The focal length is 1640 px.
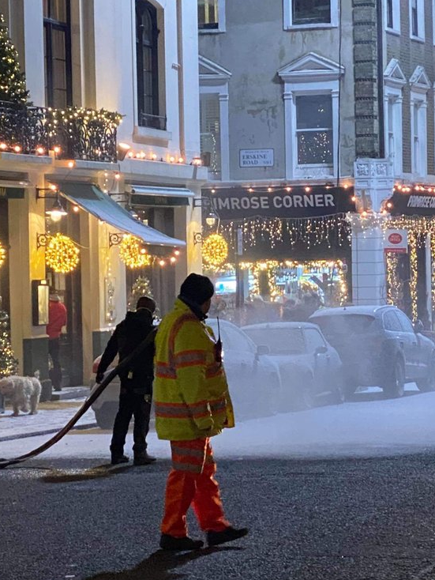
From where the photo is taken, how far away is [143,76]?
31504 mm

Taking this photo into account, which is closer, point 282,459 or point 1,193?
point 282,459

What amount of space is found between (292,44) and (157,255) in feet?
36.7

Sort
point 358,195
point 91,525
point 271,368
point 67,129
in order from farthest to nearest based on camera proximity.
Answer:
point 358,195 → point 67,129 → point 271,368 → point 91,525

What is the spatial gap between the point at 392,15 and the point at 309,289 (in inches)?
288

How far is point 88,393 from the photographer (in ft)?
88.9

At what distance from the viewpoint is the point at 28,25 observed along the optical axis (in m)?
27.0

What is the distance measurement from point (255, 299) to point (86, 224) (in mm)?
11294

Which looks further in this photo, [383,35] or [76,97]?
[383,35]

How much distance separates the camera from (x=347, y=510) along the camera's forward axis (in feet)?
39.7

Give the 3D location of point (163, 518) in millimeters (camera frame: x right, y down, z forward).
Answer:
(-369, 1545, 11049)

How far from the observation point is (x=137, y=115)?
101 ft

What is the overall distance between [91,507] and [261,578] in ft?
11.9

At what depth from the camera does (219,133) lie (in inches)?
1643

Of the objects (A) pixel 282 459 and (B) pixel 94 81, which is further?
(B) pixel 94 81

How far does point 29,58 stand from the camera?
27002mm

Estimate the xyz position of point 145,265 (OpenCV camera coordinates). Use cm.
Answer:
(-134, -46, 3059)

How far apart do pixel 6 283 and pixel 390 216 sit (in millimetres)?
16686

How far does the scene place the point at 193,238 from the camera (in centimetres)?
3299

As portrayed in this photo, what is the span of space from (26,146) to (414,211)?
60.4ft

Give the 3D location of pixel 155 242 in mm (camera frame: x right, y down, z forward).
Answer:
(-1063, -824, 28341)

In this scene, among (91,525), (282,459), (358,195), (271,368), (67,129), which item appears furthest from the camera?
(358,195)

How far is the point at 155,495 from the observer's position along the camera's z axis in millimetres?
13332
